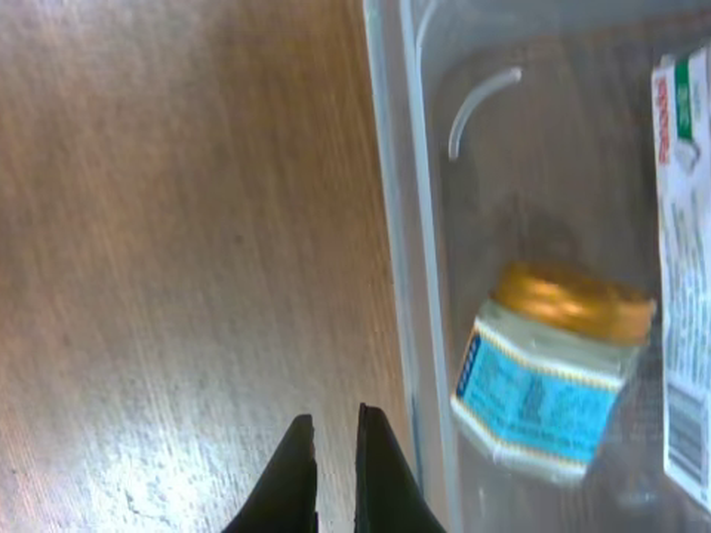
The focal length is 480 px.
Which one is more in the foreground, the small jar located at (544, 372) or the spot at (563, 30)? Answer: The small jar located at (544, 372), I think.
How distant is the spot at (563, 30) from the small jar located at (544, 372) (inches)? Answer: Roughly 4.1 in.
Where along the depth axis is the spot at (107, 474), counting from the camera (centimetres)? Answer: 19.5 cm, roughly.
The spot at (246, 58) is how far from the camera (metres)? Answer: Somewhere near 0.162 m.
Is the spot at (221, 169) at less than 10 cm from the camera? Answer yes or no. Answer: No.
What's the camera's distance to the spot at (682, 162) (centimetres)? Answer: Estimated at 12.7 cm.
